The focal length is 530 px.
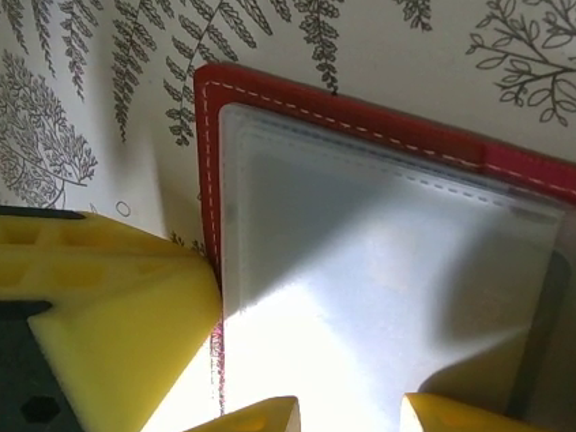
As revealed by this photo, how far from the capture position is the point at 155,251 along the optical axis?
0.122m

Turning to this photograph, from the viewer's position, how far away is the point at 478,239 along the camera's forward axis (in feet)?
0.246

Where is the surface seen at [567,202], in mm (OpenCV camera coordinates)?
(37, -2, 66)

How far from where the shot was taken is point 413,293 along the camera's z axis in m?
0.086

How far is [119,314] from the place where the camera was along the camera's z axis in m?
0.102

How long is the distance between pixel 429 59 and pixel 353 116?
0.052 ft

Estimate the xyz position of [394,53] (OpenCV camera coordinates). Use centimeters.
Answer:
(1.6, -2.4, 7.7)

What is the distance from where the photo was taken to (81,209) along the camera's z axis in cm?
16.6

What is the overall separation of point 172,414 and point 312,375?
0.081m

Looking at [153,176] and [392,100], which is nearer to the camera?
[392,100]

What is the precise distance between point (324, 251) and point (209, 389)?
76 millimetres

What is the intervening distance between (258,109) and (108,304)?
44mm

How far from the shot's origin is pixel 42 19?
141 millimetres

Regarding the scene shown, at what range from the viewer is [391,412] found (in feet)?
0.330

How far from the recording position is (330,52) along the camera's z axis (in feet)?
0.279

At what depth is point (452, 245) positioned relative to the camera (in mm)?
78

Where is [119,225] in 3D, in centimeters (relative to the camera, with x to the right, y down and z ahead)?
(-4.0, 0.2, 13.2)

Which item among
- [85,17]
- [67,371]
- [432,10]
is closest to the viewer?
[432,10]

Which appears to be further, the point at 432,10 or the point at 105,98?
the point at 105,98

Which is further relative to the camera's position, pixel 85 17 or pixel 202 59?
pixel 85 17

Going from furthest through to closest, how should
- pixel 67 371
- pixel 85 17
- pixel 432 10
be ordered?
pixel 85 17, pixel 67 371, pixel 432 10

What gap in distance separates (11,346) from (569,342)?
0.088 metres

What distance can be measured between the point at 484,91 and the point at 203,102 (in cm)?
5.9
